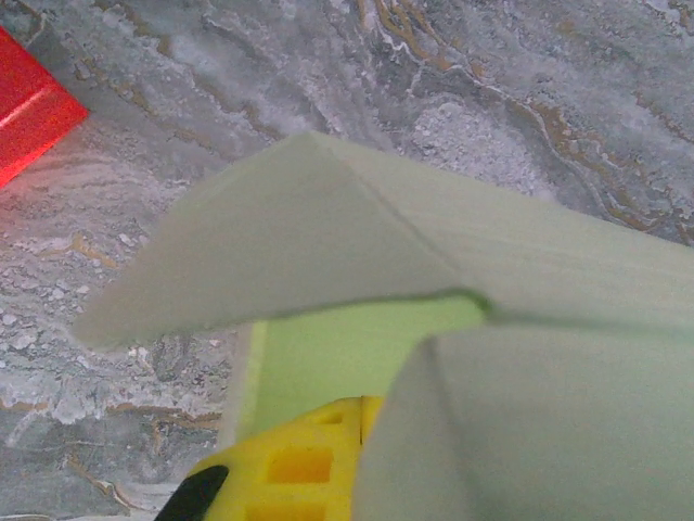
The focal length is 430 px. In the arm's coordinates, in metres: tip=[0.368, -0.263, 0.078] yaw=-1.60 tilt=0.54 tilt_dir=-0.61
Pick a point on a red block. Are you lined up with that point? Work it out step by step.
Red block: at (39, 111)
Going straight down, the gripper lands at: (308, 364)
Gap right in the image ≈ -0.072 m
Gap up in the image ≈ 0.073 m
Image right, in the arm's axes = (cos(yaw), sin(yaw)) = (cos(-1.60), sin(-1.60)) = (-0.029, -1.000)
Image up, in the arm's axes = (-sin(yaw), cos(yaw)) = (1.000, -0.029)
Move = gap right × image right + gap up × image up = -0.072 × (-0.029, -1.000) + 0.073 × (1.000, -0.029) = (0.075, 0.070) m
New position = tip + move = (0.368, -0.263) + (0.075, 0.070) = (0.443, -0.193) m
Distance to move = √(0.075² + 0.070²) = 0.103 m
Lined up (within 0.02 m)? 0.103 ≥ 0.02, so no
